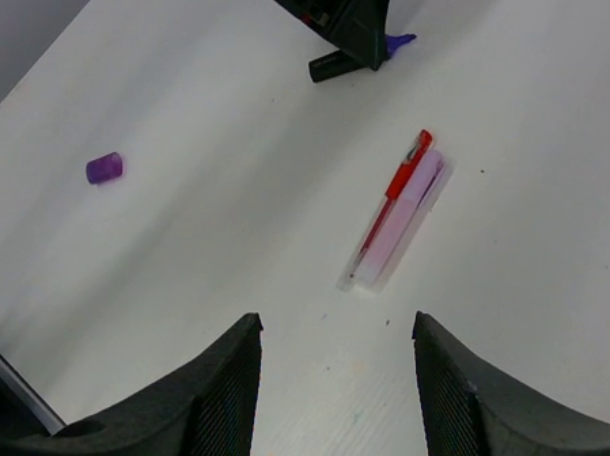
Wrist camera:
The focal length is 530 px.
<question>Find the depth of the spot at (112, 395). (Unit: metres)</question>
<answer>0.430 m, roughly.</answer>
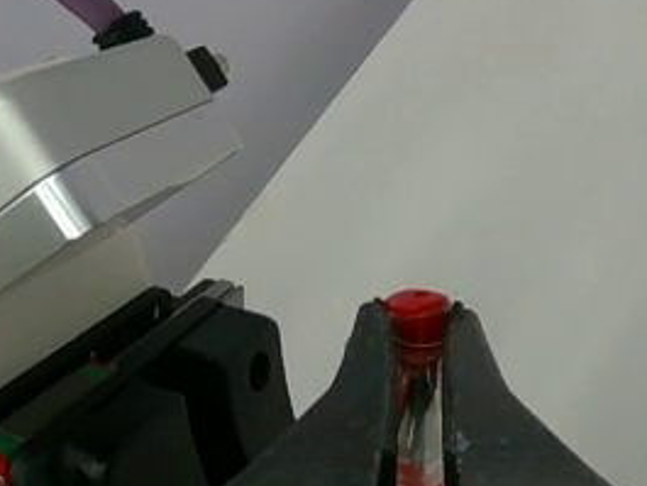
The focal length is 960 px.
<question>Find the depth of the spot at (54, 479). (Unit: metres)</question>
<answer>0.158 m, roughly.</answer>
